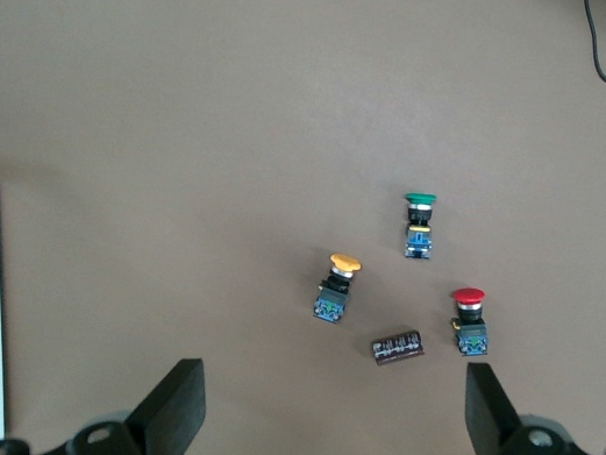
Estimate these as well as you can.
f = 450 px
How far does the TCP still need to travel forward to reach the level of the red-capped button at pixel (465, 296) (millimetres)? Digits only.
384
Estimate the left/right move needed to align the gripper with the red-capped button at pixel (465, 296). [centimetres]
13.4 right
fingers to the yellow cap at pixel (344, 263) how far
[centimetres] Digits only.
38.6
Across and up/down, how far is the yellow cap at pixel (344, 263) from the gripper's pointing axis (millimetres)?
15 left; 50 down
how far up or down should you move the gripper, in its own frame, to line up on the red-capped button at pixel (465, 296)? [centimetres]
9.2 down
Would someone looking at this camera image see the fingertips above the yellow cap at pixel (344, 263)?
no
